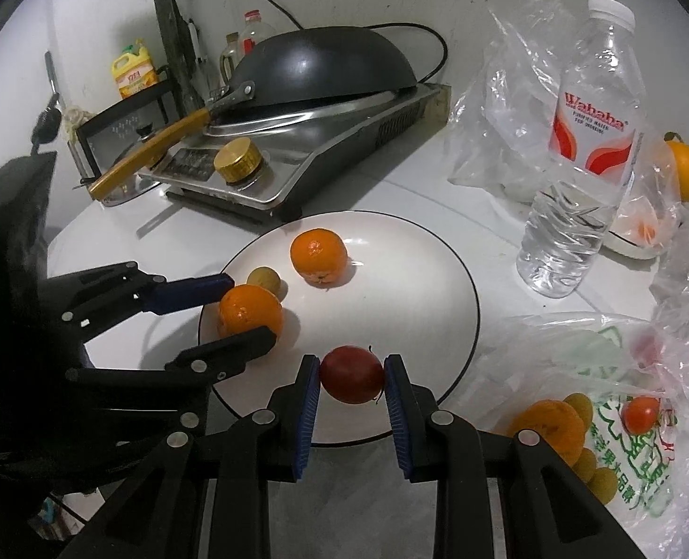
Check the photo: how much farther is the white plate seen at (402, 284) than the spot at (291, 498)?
8.4 centimetres
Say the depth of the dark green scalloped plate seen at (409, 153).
no dark green scalloped plate in view
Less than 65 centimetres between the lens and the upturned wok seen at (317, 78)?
yes
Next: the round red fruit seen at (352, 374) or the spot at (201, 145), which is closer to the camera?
the round red fruit seen at (352, 374)
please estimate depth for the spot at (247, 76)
29.9 centimetres
